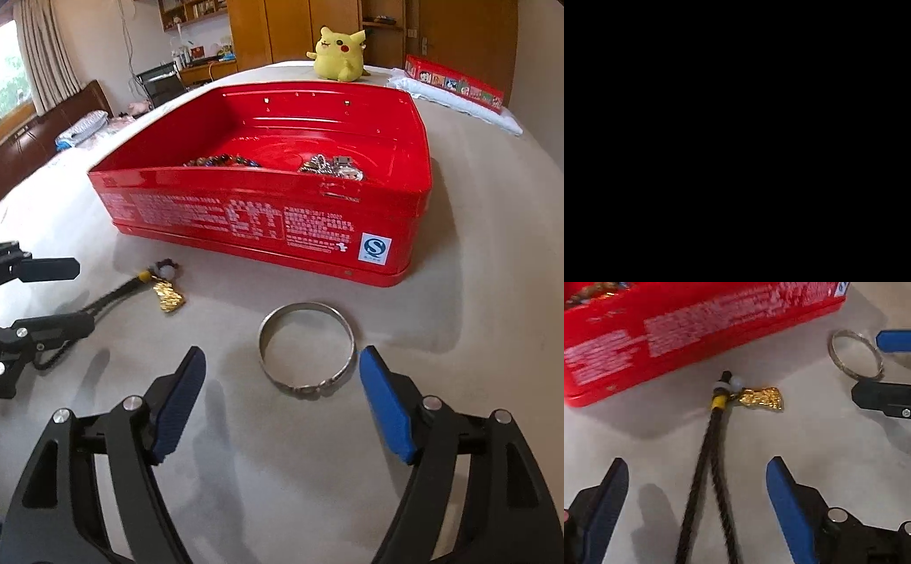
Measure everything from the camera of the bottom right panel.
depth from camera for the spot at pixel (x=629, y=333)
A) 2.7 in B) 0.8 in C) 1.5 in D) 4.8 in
D
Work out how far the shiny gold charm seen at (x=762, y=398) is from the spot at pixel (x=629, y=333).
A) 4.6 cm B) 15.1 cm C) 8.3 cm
C
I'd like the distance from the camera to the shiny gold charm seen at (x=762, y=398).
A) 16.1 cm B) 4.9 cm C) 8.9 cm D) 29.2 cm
A
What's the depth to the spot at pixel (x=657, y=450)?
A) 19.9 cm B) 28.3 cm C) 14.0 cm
C
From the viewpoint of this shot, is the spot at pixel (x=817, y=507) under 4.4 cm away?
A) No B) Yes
A
